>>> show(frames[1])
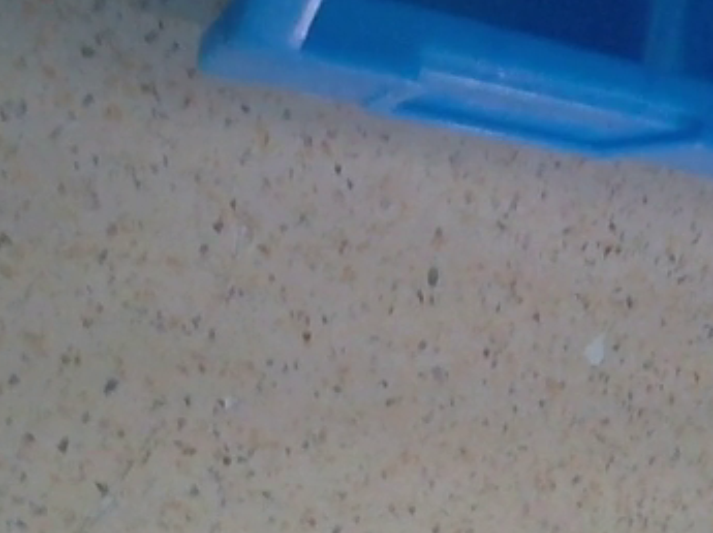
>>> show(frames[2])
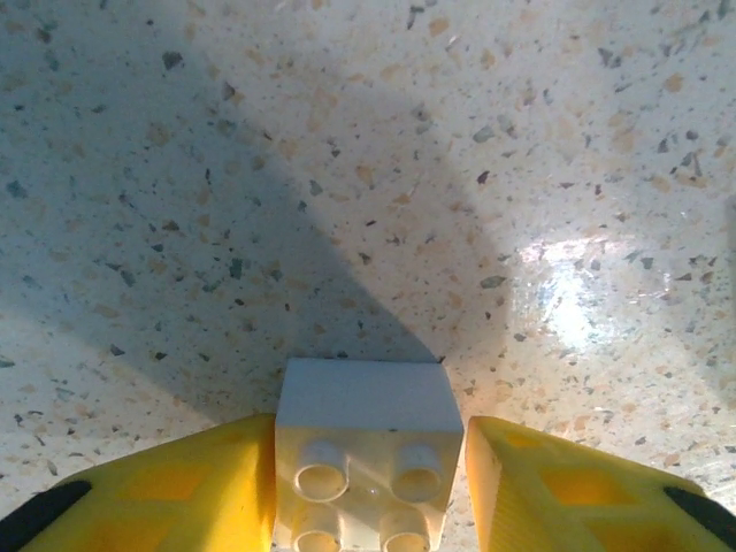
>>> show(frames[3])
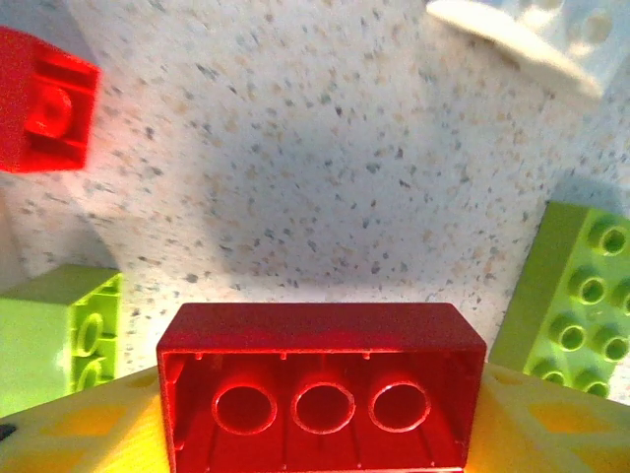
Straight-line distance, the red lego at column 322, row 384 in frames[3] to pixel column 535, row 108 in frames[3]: 113 mm.
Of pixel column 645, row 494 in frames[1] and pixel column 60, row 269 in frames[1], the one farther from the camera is pixel column 645, row 494 in frames[1].
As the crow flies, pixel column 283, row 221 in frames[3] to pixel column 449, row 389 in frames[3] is 72 mm.
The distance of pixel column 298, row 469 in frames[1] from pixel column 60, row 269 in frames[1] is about 84 mm.
